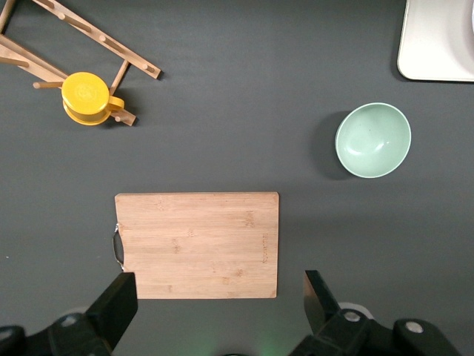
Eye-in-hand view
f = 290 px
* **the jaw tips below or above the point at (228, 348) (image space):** above
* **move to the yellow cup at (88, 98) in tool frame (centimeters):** left 23, up 17 and forward 30
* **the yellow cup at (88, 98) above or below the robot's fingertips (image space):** above
